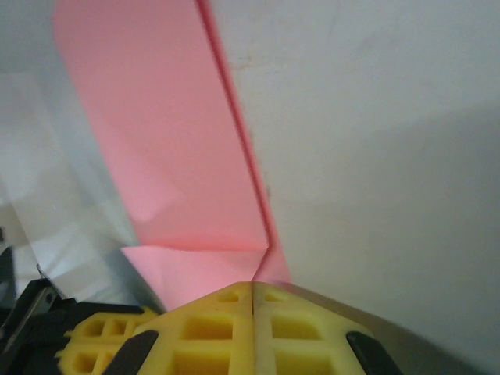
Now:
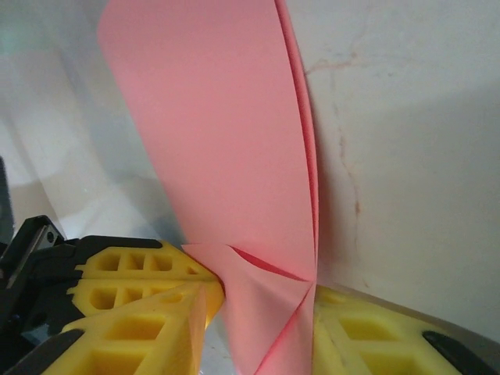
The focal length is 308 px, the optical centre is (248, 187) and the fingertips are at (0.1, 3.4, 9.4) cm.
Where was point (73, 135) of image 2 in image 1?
[44, 152]
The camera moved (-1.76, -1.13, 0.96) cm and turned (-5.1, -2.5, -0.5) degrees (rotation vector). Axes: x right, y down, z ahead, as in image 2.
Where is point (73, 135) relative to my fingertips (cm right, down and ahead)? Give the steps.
Same point in image 1: (44, 152)
Lens distortion: small, but the parallax is too slight for a reliable depth
Depth: about 26.0 cm
Right of the camera = (x - centre x) * depth / focal length = (73 - 248) * 26.0 / 308 = -14.8 cm
Down from the camera = (y - centre y) * depth / focal length = (135 - 187) * 26.0 / 308 = -4.4 cm
Offset = (right, down, depth) - fingertips = (-14.8, -4.4, 26.0) - (0.1, 3.4, 9.4) = (-14.9, -7.8, 16.6) cm
Between the fingers? no
